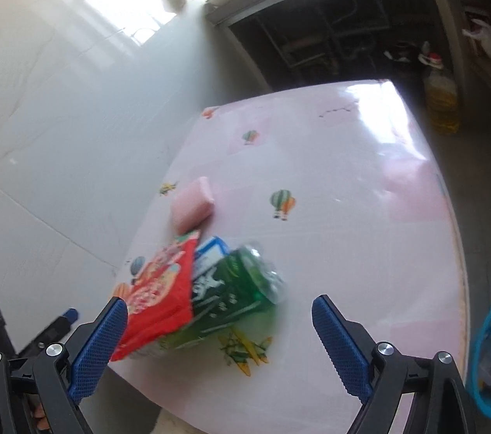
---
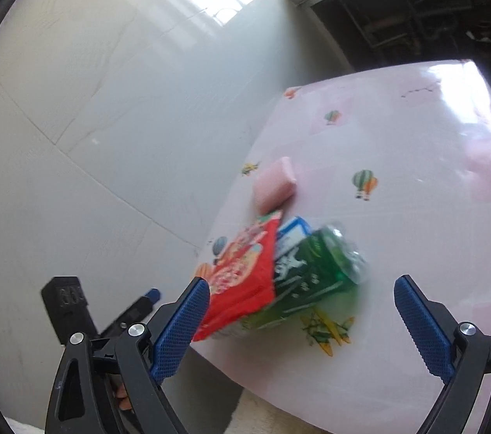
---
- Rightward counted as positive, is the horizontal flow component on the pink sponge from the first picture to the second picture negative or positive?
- positive
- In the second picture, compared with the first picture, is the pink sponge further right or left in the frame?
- right
